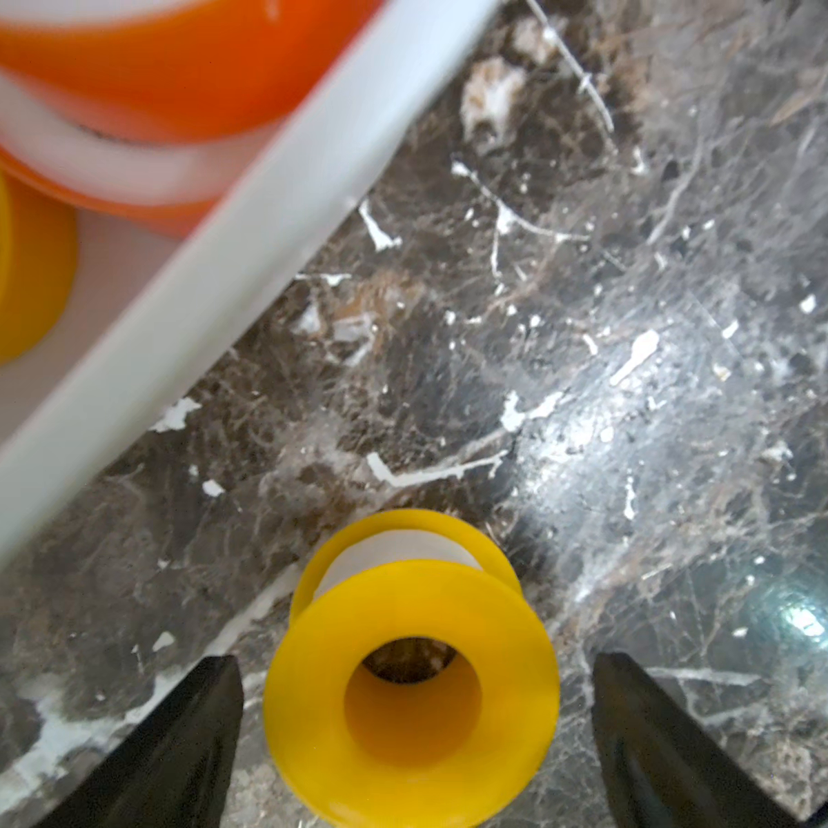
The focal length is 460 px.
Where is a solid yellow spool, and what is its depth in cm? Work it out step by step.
Position in the image: (420, 754)
Opposite edges: (270, 668), (557, 668)
Apparent span = 557 - 270 = 287 px
True span: about 5.5 cm
Depth = focal length * true span / apparent span = 460 * 5.5 / 287 = 8.8 cm
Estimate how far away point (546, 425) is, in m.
0.108
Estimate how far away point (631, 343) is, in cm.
10.6
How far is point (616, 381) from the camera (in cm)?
10.7
